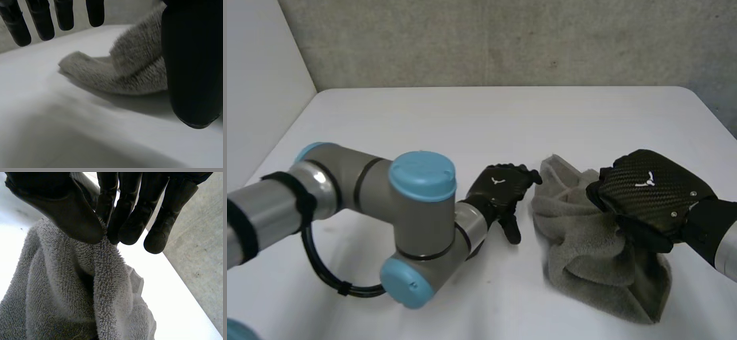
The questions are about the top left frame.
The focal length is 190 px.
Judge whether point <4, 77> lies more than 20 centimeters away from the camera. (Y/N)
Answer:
Y.
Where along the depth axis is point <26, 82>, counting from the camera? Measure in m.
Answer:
0.307 meters.
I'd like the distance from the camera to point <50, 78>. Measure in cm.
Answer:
32.0 centimeters.
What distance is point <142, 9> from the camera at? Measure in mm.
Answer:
1120 millimeters.
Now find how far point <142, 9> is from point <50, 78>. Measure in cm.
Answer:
94.8 centimeters.
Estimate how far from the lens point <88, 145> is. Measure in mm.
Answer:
166 millimeters.
